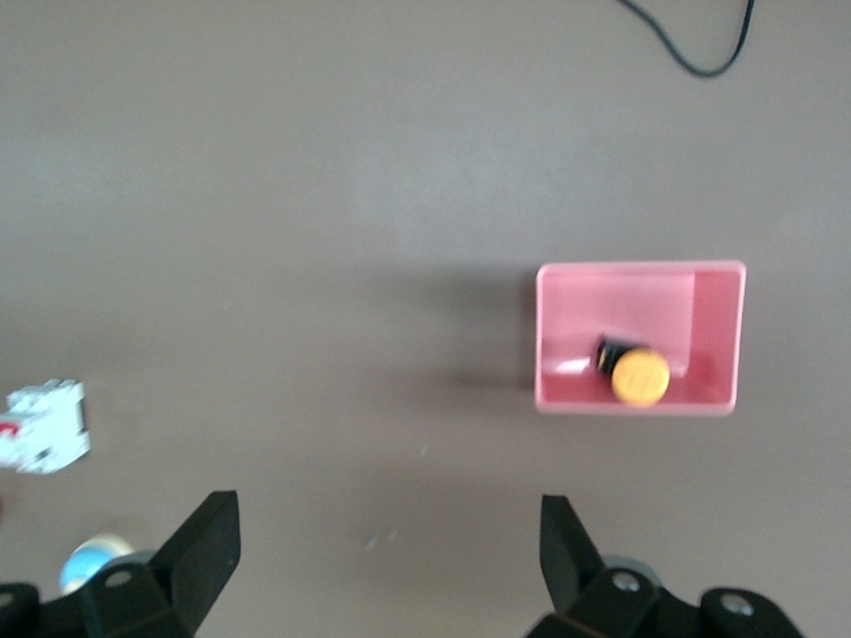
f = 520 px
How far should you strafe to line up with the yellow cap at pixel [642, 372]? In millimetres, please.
right by 166 millimetres
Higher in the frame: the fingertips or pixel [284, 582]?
the fingertips
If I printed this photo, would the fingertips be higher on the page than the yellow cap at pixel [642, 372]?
no
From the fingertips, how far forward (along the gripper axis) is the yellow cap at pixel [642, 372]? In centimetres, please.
approx. 20.3 centimetres
